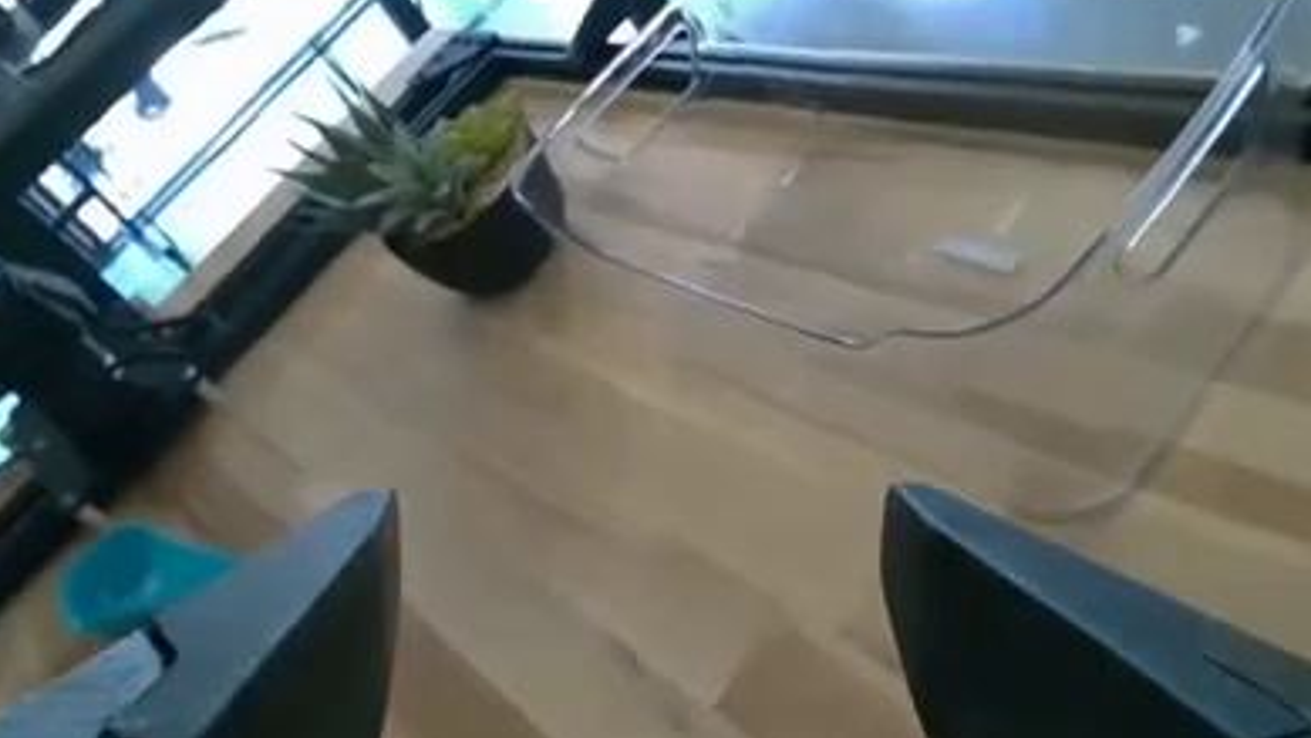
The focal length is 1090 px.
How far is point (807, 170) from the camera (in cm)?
53.5
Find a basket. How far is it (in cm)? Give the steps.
Location: (952, 170)
Endpoints: (566, 241), (1293, 215)
Apparent span = sqrt((1293 - 566)^2 + (241 - 215)^2) = 727 px
True span: about 34.0 cm
Distance from the camera = focal length * true span / apparent span = 1090 * 34.0 / 727 = 51.0 cm
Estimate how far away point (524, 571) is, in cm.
46.3
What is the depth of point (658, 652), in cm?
39.8
